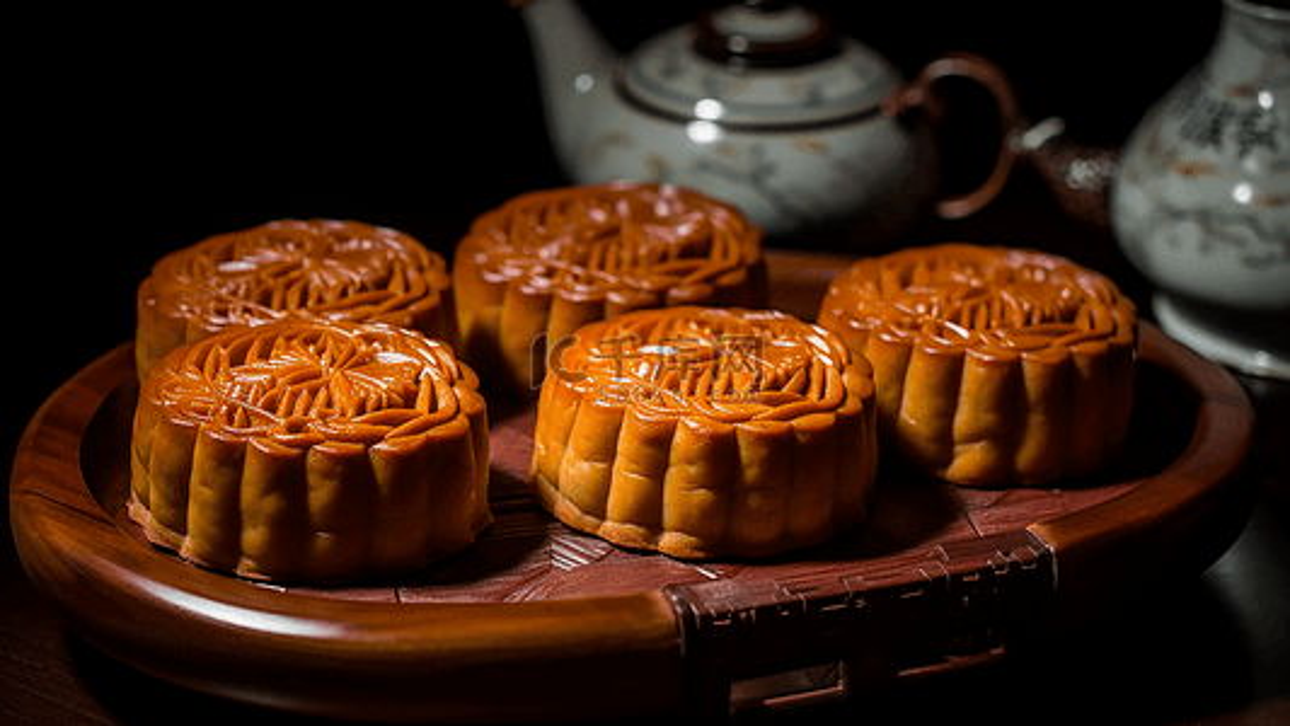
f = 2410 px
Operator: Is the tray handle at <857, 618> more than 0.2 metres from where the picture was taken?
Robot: yes
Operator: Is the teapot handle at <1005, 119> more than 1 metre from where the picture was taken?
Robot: no
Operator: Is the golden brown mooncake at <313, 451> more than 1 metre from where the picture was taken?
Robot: no
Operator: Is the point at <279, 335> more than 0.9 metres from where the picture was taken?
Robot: no
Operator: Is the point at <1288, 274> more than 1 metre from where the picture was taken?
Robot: no
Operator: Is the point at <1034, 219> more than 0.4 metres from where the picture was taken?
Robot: yes
